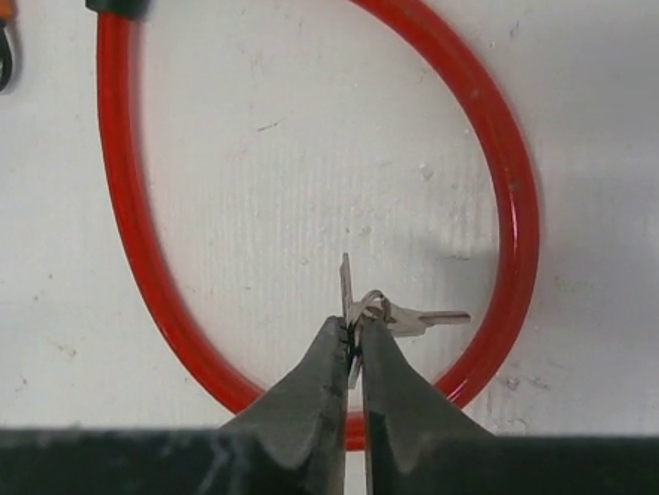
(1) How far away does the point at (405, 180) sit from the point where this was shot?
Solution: 20.8 centimeters
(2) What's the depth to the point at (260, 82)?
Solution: 23.1 centimeters
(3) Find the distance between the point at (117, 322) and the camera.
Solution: 27.8 centimeters
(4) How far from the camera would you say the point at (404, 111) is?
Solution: 20.6 centimeters
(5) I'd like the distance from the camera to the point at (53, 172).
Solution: 28.6 centimeters
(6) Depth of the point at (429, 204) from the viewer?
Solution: 20.5 centimeters
